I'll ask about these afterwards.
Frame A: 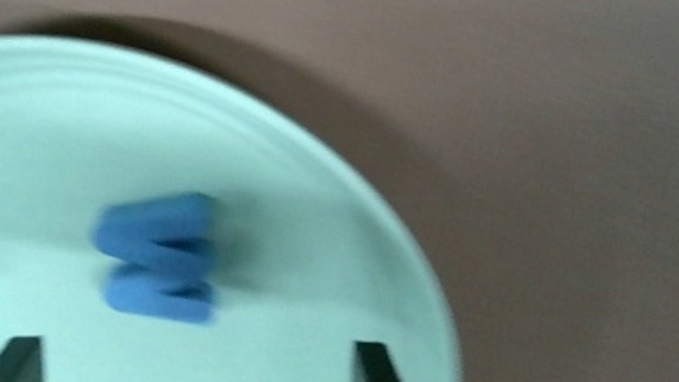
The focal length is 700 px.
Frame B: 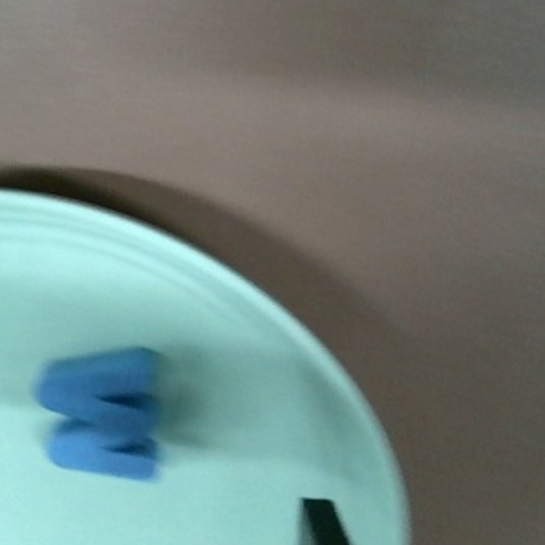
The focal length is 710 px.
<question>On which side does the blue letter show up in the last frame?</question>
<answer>Left</answer>
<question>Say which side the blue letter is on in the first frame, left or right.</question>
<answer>Left</answer>
